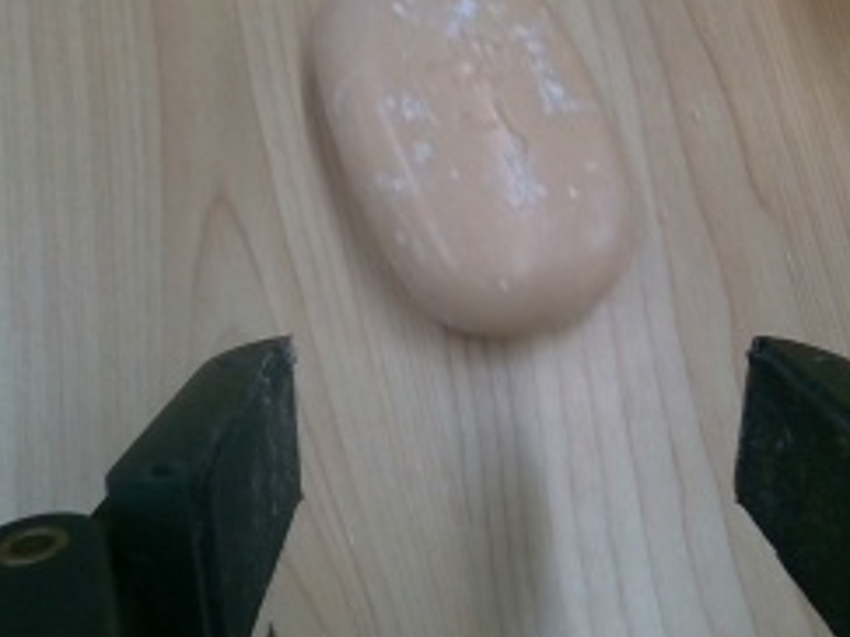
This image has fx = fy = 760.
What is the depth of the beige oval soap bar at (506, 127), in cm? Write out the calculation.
True size ~ 5.6 cm
Edge pixels: (352, 184), (598, 94)
Apparent size = sqrt((598 - 352)**2 + (184 - 94)**2) = 262 px
Depth = focal length * true size / apparent size = 760 * 5.6 / 262 = 16.2 cm
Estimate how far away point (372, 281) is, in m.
0.171
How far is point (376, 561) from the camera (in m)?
0.156
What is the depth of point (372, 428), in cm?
16.3
